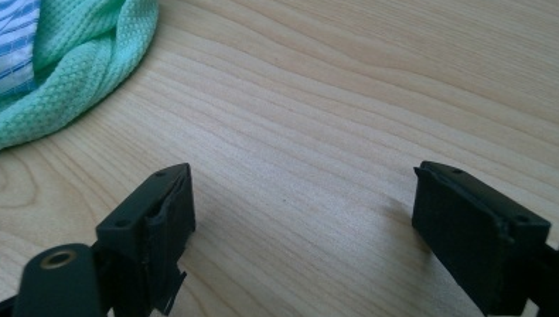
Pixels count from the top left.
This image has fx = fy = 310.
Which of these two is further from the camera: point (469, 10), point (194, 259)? point (469, 10)
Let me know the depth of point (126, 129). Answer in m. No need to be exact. 0.12 m
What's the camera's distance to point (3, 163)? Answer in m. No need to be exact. 0.11 m
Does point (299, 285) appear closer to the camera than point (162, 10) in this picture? yes
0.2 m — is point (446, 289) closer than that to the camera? yes
